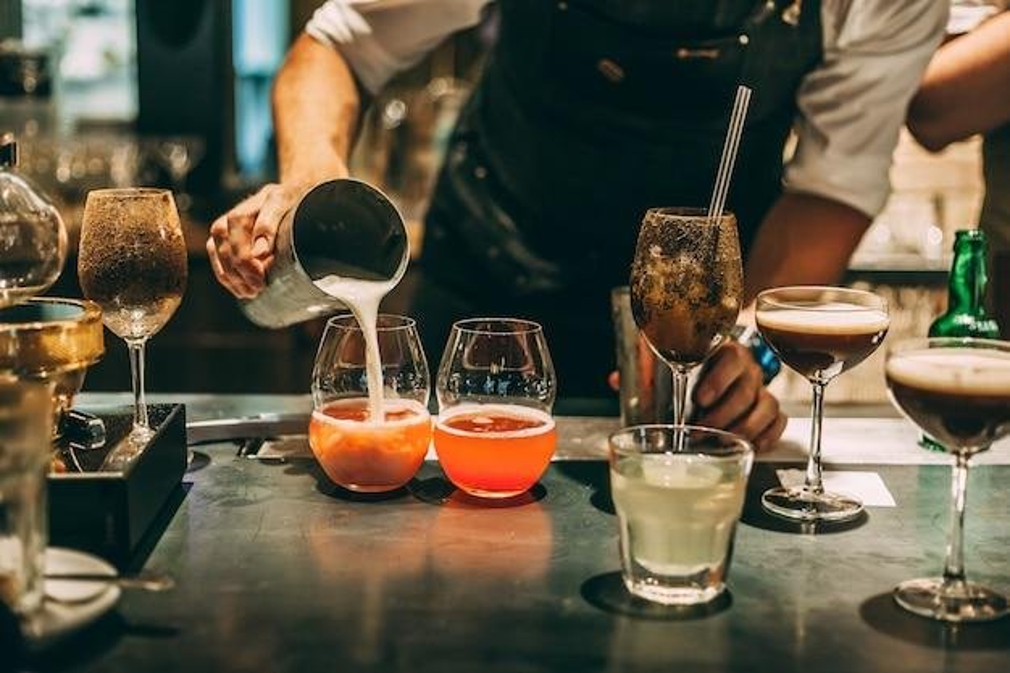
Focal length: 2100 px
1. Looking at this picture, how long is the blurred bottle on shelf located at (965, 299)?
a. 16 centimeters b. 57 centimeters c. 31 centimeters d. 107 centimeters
a. 16 centimeters
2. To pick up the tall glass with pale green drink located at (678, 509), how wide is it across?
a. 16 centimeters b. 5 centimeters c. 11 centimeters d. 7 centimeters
d. 7 centimeters
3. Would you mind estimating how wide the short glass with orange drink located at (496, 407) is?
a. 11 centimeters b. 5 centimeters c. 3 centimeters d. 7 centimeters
d. 7 centimeters
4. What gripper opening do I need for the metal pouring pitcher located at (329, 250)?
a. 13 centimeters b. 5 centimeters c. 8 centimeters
c. 8 centimeters
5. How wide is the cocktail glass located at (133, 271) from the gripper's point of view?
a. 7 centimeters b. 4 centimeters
a. 7 centimeters
